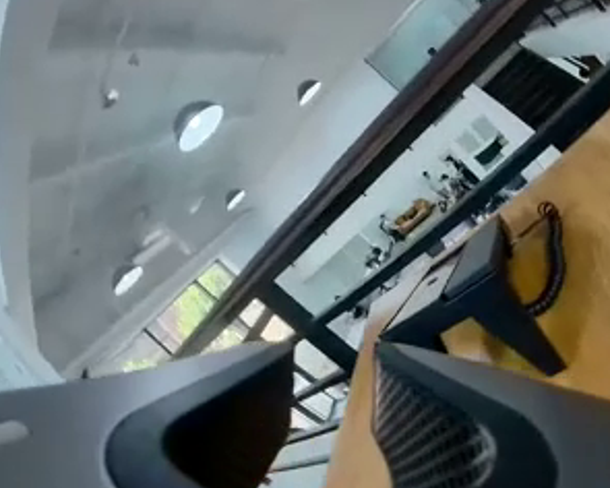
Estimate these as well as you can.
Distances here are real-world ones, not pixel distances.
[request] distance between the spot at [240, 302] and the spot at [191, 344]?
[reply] My estimate is 40.3 cm.
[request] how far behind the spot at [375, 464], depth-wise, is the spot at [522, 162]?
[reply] 17.1 cm, approximately.
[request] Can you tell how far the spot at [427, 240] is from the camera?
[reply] Roughly 62.2 cm.
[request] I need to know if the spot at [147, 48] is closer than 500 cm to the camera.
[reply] yes
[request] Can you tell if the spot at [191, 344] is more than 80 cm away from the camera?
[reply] yes
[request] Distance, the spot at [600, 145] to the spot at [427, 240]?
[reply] Around 37.5 cm, point to point.
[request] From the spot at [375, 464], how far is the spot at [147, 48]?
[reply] Roughly 416.1 cm in a straight line.
